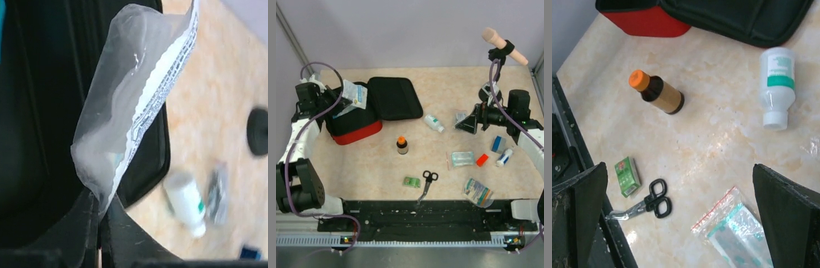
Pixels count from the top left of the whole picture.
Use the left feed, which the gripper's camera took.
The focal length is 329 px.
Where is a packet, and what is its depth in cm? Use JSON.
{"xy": [136, 99], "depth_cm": 11.3}
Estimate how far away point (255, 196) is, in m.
0.71
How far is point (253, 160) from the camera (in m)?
0.70
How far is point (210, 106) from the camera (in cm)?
57.1
